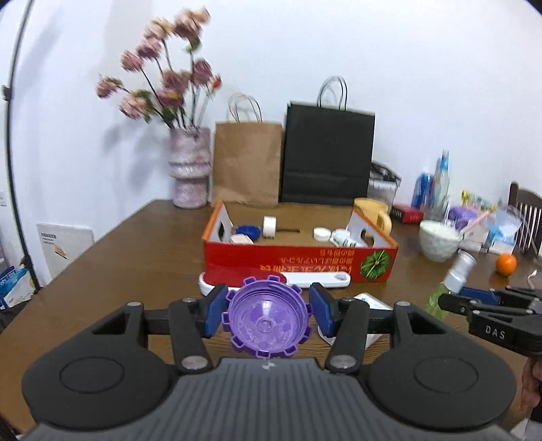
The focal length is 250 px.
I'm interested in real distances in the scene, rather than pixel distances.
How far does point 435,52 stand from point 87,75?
1.33m

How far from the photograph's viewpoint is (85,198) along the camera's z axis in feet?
2.77

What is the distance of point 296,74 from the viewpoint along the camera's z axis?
0.69m

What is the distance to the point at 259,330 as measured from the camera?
0.14 m

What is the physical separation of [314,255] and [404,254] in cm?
28.9

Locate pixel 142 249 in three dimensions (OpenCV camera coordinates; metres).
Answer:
(-0.263, 0.048, 0.478)

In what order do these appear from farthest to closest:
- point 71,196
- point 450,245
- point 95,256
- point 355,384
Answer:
point 71,196, point 450,245, point 95,256, point 355,384

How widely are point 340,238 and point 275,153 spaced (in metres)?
0.33

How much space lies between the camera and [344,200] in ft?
2.37

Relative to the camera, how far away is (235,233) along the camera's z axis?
0.56 m

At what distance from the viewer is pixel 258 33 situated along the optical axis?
0.64m

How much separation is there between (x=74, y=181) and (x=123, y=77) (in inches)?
18.69

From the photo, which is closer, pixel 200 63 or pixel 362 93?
pixel 200 63

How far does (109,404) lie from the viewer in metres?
0.04

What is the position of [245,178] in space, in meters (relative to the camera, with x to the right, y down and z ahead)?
(-0.073, -0.144, 0.746)

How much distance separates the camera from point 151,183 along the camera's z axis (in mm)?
829

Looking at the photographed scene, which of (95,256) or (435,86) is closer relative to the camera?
(95,256)

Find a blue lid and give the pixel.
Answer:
(249, 231)

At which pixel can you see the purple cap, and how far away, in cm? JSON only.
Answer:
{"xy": [267, 321], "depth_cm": 14.5}
